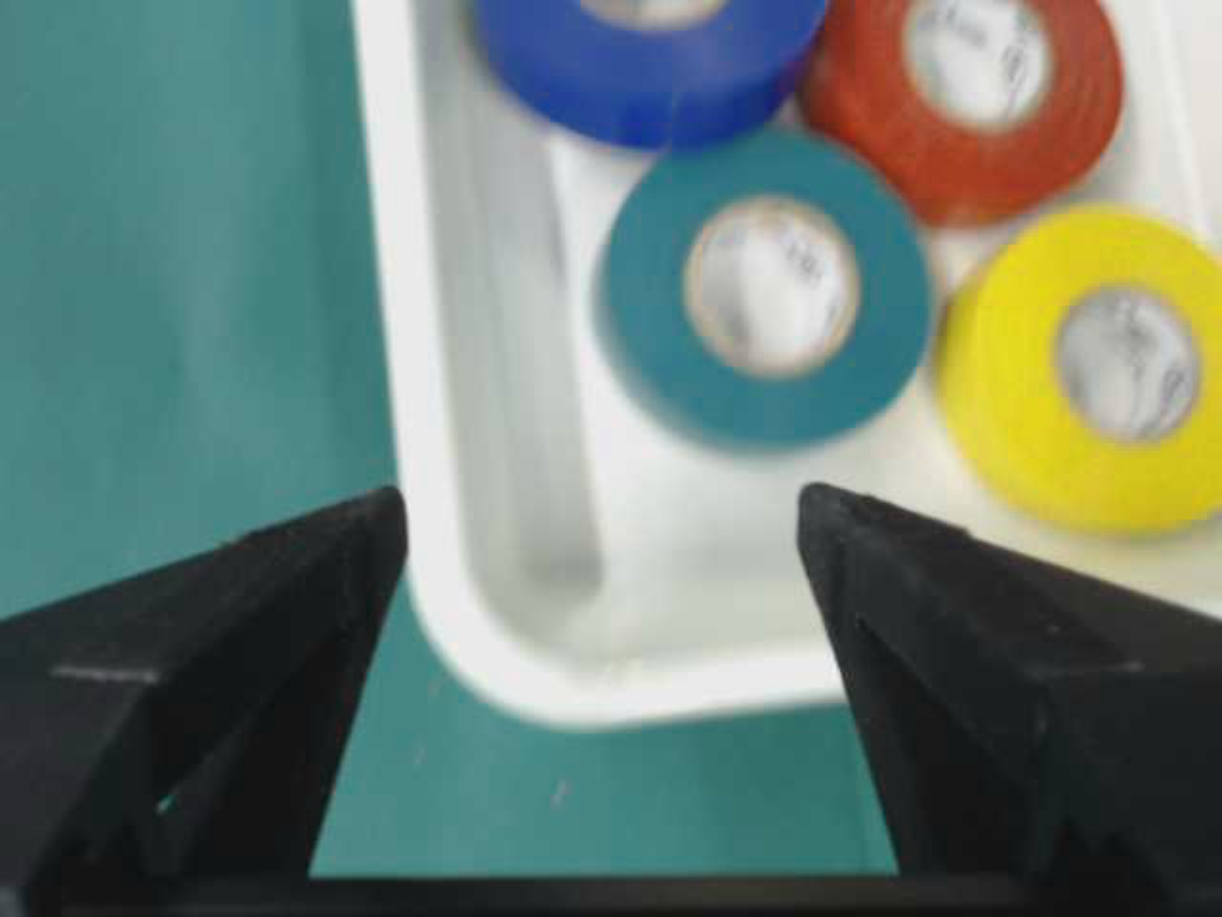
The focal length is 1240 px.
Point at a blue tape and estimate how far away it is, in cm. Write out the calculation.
Position in the image: (697, 85)
Edge pixels: (499, 74), (799, 74)
Size in pixels = 799 - 499 = 300 px
True size: about 6.3 cm
Depth = focal length * true size / size in pixels = 1240 * 6.3 / 300 = 26.0 cm
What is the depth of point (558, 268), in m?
0.272
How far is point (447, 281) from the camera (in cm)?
23.0
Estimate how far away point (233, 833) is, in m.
0.118
